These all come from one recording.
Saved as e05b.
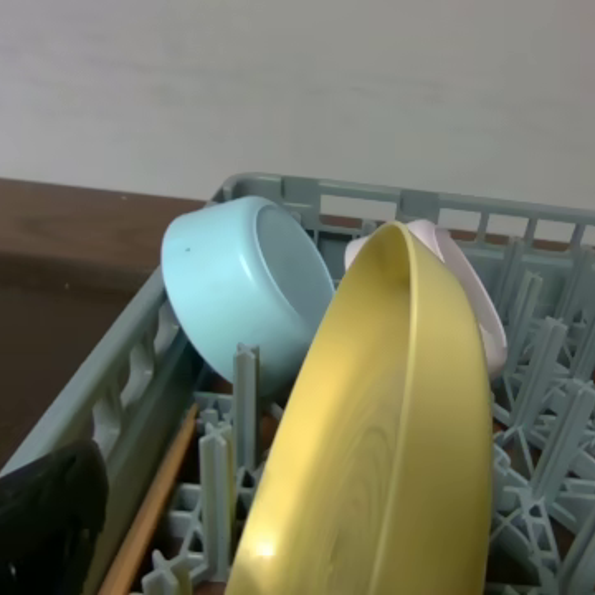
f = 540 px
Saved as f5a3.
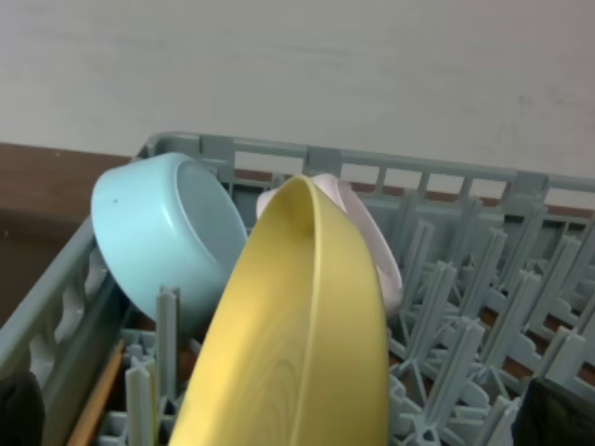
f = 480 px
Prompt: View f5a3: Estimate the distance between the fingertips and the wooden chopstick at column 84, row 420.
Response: 194 mm

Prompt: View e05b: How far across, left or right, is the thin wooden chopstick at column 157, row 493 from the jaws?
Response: 99 mm left

